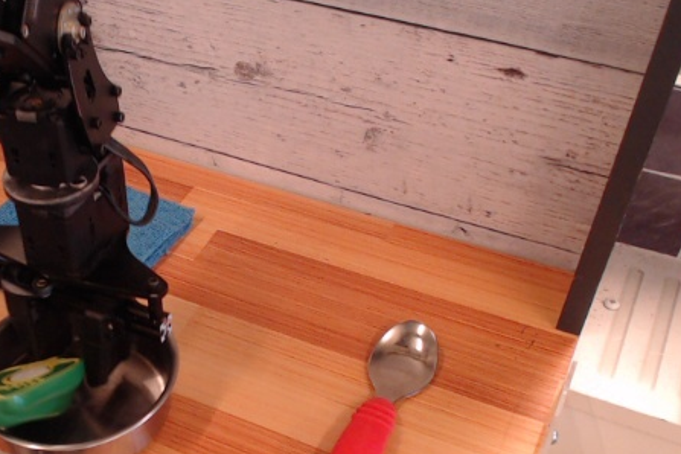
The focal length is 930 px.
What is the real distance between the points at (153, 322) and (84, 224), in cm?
5.2
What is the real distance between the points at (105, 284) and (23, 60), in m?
0.112
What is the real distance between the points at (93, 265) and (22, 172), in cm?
5.6
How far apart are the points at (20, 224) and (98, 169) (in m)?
0.041
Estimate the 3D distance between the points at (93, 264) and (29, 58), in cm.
11.6
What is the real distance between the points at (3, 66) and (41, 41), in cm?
2.3
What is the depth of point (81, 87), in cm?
34.6
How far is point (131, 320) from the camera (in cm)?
41.2
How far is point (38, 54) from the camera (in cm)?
31.6
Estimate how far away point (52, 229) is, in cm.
38.8
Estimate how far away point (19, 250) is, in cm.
41.9
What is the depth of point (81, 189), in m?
0.374
